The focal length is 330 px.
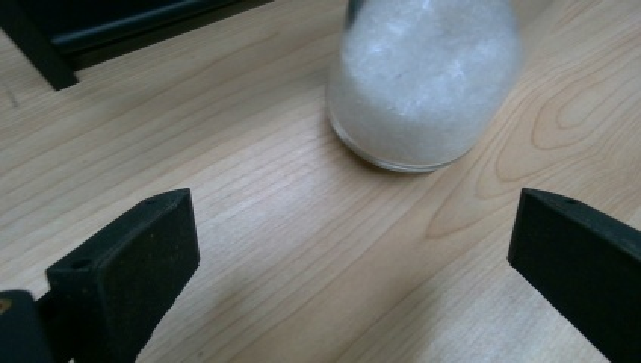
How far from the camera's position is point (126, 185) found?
108mm

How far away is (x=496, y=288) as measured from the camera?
0.103m

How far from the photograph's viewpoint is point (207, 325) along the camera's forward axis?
90mm

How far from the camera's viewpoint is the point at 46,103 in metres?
0.120

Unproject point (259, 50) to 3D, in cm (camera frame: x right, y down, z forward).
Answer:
(-2.6, -5.7, 14.2)

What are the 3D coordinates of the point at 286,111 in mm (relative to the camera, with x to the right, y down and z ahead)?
(-13, -27, 127)

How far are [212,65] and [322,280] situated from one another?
0.097 meters

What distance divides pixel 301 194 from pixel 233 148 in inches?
1.19

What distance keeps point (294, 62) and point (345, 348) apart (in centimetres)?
11.1

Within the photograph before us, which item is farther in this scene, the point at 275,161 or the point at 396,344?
the point at 275,161

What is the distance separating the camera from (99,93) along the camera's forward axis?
0.405 feet

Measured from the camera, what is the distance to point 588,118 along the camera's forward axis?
140 mm

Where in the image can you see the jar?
[424, 83]

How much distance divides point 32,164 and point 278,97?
8.7 cm

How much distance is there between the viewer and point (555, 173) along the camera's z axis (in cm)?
12.5

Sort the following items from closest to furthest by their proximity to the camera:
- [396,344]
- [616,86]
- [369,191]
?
[396,344]
[369,191]
[616,86]

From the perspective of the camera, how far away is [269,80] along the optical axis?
0.134 m

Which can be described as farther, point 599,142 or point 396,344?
point 599,142
